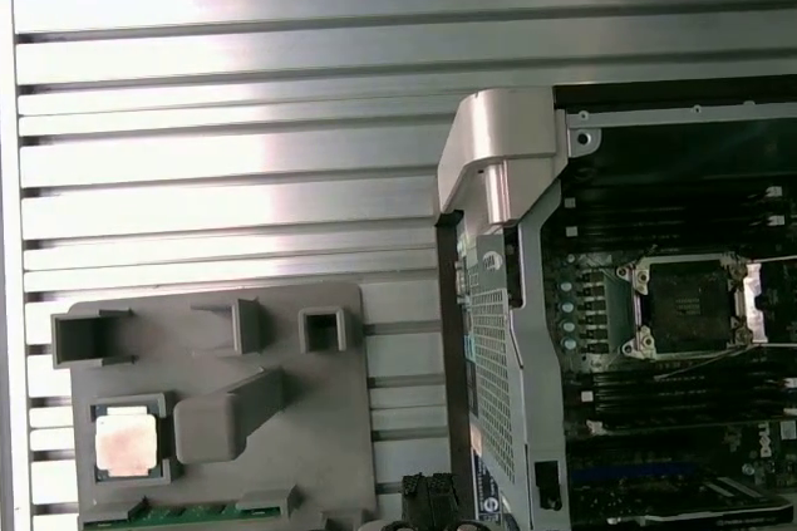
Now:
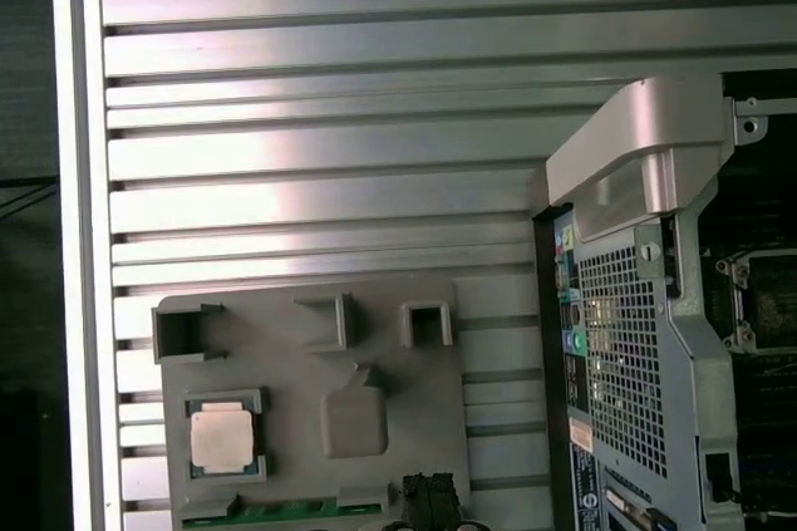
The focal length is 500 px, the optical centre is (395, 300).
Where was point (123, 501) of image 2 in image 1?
[33, 505]
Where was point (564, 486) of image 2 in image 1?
[464, 490]
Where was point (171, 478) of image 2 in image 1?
[79, 482]
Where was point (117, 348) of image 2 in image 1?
[28, 353]
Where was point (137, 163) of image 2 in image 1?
[50, 170]
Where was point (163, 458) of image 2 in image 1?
[73, 462]
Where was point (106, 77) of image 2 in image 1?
[18, 84]
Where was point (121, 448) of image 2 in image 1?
[31, 452]
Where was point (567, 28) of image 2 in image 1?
[476, 36]
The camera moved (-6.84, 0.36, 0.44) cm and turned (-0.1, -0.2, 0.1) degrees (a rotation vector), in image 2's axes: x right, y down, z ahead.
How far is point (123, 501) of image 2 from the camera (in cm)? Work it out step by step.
In image 1: (33, 505)
Lens distortion: small
Corrected for the turn = (33, 505) rotated by (0.1, 0.2, -0.1) degrees = (36, 504)
Shift in x = 36 - 123 = -87 px
Pixels from centre = 36 - 395 = -359 px
Depth = (focal length × move right - pixels from centre × move ahead) / shift = (500 × (-6.84) - (-359) × 0.44) / (-87) = (-3420 - (-157.96)) / (-87) = -3262.04 / (-87) = 37.5 cm
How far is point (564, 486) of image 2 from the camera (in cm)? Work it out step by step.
In image 1: (464, 490)
Lens distortion: small
Corrected for the turn = (464, 490) rotated by (0.1, 0.2, -0.1) degrees = (466, 489)
Shift in x = 466 - 564 = -98 px
Pixels from centre = 466 - 395 = 71 px
Depth = (focal length × move right - pixels from centre × move ahead) / shift = (500 × (-6.84) - 71 × 0.44) / (-98) = (-3420 - 31.24) / (-98) = -3451.24 / (-98) = 35.2 cm
